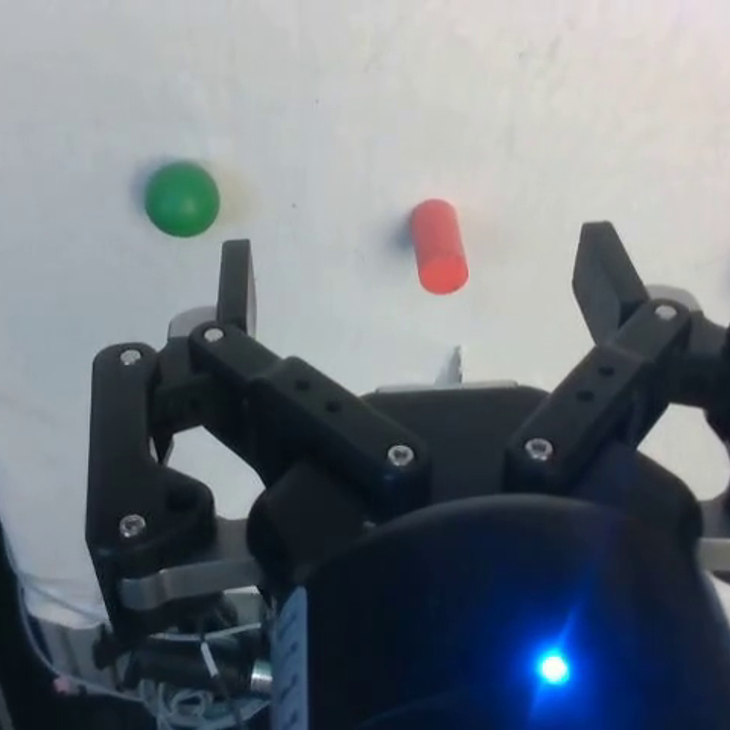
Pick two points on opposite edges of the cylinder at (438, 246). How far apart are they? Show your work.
Real span: about 2.7 cm
Endpoints: (415, 251), (461, 242)
Span in pixels = sqrt((461 - 415)^2 + (251 - 242)^2) = 47 px
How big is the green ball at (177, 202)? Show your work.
Real span: about 4.4 cm
Endpoints: (149, 217), (215, 183)
Span in pixels = sqrt((215 - 149)^2 + (217 - 183)^2) = 74 px
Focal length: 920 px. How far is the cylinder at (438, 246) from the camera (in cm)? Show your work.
Distance = focal length * real span / span in pixels = 920 * 2.7 / 47 = 52.9 cm
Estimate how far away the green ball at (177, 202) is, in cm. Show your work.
Distance = focal length * real span / span in pixels = 920 * 4.4 / 74 = 54.7 cm
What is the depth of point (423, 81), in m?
0.521
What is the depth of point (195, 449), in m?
0.745
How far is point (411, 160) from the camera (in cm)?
55.6
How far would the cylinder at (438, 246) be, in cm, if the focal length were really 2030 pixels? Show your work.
Distance = focal length * real span / span in pixels = 2030 * 2.7 / 47 = 116.6 cm
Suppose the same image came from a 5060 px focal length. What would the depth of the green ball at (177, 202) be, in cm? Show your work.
Distance = focal length * real span / span in pixels = 5060 * 4.4 / 74 = 300.9 cm
